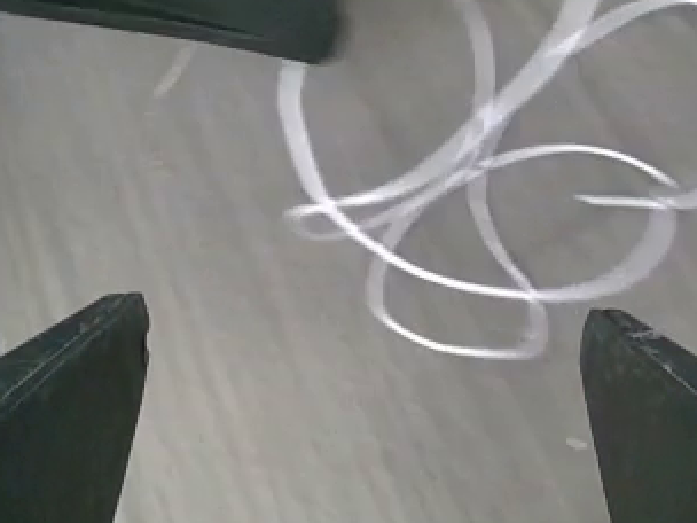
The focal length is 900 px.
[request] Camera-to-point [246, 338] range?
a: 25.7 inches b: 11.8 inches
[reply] b
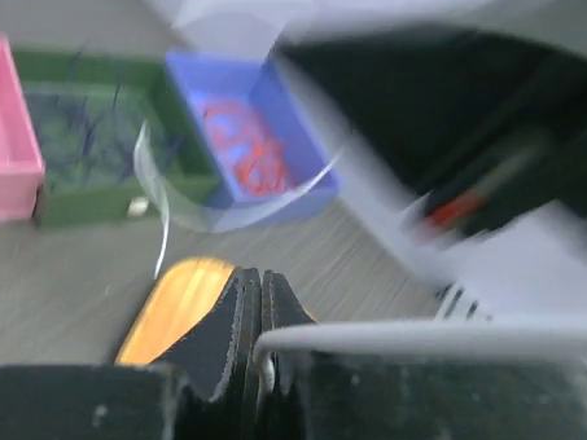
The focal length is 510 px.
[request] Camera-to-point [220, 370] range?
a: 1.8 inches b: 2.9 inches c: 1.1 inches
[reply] b
